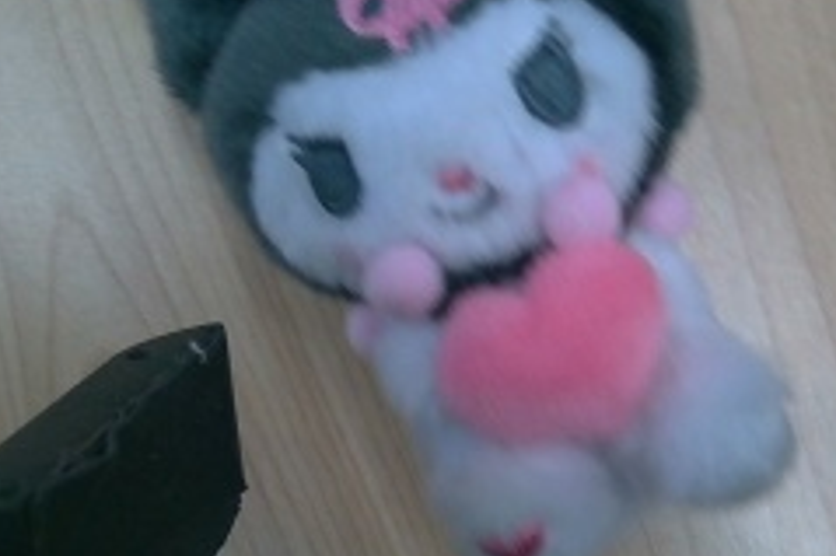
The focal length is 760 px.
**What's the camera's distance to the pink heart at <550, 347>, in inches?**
3.7 inches

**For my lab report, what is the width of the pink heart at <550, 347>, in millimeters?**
27 millimeters

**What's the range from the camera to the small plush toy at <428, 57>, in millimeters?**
98 millimeters

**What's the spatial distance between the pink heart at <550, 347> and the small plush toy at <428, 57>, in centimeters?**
4.0 centimeters

